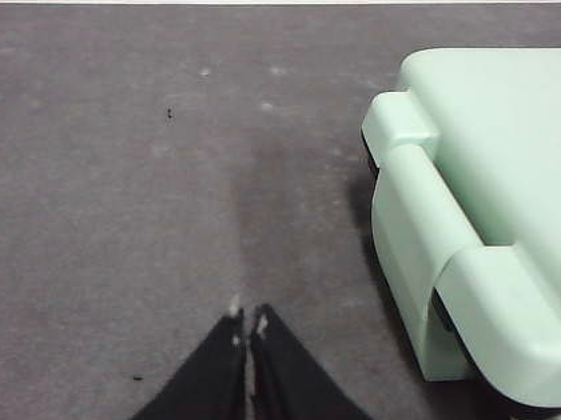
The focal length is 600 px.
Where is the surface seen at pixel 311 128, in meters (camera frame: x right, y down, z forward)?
(0.023, -0.059, 0.440)

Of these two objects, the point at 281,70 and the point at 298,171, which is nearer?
the point at 298,171

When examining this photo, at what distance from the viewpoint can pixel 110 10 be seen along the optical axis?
2.084 feet

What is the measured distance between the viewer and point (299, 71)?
52.5 cm

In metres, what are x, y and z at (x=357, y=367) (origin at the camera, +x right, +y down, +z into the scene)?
(0.033, 0.067, 0.265)

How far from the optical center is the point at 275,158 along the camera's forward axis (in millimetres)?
403

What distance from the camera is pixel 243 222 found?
0.34 meters

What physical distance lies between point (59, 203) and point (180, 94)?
0.17m

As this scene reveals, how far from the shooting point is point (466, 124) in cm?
26.9

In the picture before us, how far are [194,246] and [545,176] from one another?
174 mm

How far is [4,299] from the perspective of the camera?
11.16 inches

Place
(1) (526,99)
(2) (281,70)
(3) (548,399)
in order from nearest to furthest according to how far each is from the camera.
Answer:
(3) (548,399) < (1) (526,99) < (2) (281,70)

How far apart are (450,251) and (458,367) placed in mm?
58

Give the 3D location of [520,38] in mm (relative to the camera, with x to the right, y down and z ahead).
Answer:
(241, -174, 619)

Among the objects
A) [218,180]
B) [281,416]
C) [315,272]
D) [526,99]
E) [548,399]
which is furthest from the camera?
[218,180]

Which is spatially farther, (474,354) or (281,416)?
(474,354)

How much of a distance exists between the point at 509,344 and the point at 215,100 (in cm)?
33.4

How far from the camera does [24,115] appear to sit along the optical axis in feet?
1.42

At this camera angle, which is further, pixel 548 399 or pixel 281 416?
pixel 548 399

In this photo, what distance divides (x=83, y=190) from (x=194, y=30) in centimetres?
29.4

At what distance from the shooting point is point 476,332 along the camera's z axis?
0.20 m

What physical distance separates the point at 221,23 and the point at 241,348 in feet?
1.84

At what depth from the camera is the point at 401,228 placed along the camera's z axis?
257 mm
